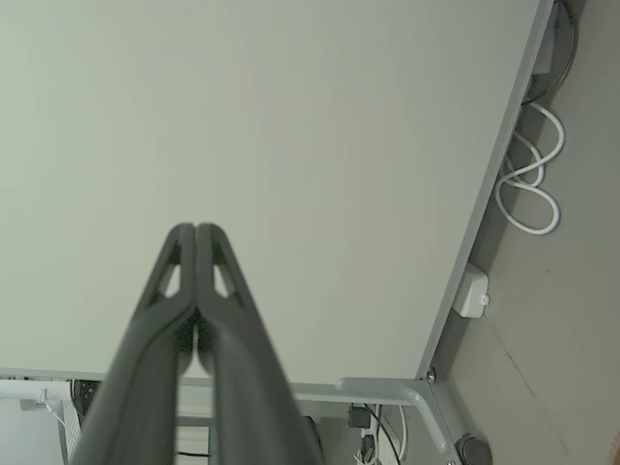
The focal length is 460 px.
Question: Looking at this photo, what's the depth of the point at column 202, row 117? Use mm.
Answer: 677mm.

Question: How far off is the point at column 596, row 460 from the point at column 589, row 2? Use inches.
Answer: 24.7in.

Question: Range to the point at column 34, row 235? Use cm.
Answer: 72.5cm.

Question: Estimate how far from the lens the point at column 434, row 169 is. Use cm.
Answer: 79.5cm.

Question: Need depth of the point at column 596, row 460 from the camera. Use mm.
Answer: 702mm.

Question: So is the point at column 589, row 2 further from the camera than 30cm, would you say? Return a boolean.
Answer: True

